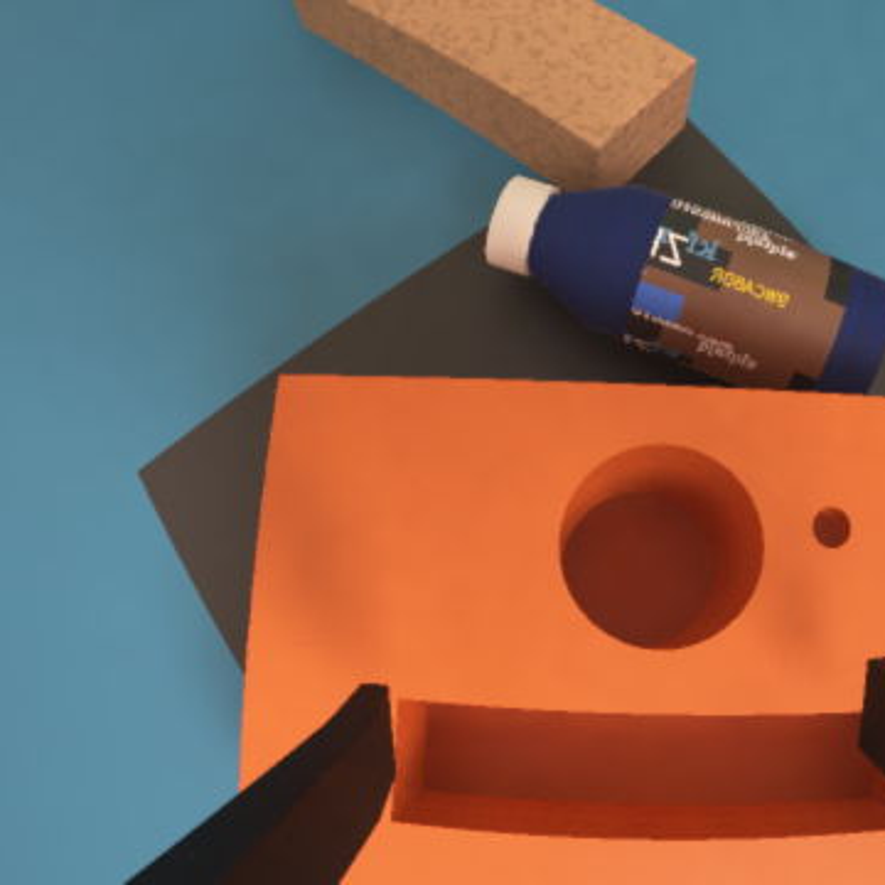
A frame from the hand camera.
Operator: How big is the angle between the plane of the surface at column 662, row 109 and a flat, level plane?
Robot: 89 degrees
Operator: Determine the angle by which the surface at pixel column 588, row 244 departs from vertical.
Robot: 55 degrees
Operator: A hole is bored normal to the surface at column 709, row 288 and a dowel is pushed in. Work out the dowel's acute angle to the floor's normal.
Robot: 27 degrees
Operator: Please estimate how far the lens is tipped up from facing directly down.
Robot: 18 degrees
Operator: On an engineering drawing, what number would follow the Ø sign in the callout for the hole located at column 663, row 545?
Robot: 1.8 inches
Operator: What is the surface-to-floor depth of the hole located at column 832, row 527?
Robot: 0.4 inches
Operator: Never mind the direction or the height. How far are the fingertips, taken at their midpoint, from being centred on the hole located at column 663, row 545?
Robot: 1.5 inches
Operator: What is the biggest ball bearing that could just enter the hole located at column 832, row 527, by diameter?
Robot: 0.4 inches
